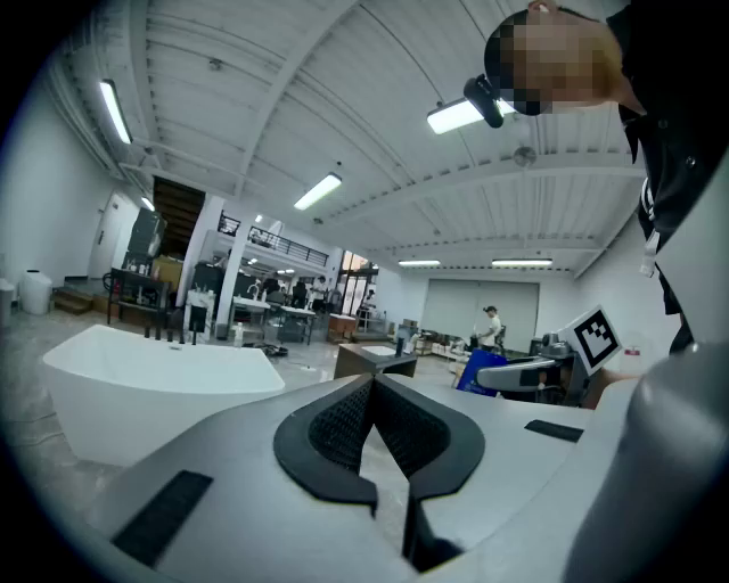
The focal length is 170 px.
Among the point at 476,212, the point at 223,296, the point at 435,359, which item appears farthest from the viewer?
the point at 435,359

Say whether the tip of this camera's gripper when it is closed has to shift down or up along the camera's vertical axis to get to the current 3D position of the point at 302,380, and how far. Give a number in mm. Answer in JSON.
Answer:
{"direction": "down", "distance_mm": 1195}

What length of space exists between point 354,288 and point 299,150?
4888mm

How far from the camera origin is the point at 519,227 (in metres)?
2.251

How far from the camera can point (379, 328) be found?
19.459 feet

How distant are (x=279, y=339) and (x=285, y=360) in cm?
115.9

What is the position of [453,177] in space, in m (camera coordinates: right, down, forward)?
(1.008, -1.335, 1.714)

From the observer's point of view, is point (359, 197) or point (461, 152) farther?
point (359, 197)

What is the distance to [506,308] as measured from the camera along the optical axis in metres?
4.298

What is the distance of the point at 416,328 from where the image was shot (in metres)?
5.434

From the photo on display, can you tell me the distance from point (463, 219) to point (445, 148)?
149.4cm

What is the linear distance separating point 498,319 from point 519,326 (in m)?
1.858

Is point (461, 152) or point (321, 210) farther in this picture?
point (321, 210)

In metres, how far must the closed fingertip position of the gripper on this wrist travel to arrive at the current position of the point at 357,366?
1.465

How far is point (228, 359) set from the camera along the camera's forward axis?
1.032 metres

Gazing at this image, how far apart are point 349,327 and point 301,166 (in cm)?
386.2

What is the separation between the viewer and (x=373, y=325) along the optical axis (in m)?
5.986

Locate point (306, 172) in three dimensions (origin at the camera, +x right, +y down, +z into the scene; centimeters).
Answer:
(-93.1, -176.3, 222.7)

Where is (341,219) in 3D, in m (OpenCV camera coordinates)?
(-0.546, -1.388, 3.242)

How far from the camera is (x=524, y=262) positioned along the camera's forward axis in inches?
110.55

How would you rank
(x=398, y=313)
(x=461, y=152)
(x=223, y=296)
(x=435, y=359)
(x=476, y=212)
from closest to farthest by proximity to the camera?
(x=461, y=152) < (x=476, y=212) < (x=223, y=296) < (x=435, y=359) < (x=398, y=313)

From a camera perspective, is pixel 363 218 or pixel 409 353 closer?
pixel 409 353

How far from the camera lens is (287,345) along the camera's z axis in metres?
3.388

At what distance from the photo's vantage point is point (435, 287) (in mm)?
5687

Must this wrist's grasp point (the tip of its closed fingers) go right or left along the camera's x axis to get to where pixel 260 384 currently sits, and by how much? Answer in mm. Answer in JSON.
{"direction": "left", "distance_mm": 672}

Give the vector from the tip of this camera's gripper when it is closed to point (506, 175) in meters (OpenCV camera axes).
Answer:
(1.412, -1.229, 1.196)

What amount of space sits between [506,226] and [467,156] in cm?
167.7
